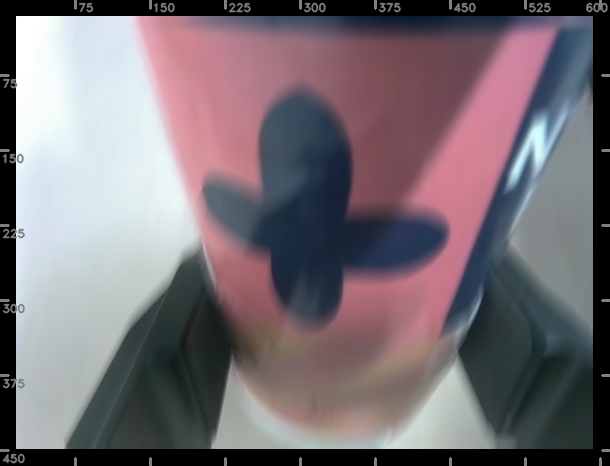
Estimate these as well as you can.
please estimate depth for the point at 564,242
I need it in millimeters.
121 mm.
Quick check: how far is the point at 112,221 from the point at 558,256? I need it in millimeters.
160 mm.
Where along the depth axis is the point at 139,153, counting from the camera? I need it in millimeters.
140 mm.
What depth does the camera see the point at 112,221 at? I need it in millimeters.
133 mm.
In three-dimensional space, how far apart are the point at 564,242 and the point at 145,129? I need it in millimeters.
163 mm.
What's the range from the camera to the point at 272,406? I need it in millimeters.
73 mm.
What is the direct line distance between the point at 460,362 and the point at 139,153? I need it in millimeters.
133 mm.
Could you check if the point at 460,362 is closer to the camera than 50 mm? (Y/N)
N.
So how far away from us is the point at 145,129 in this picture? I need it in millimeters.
143 mm.
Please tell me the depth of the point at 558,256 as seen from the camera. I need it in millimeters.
120 mm.
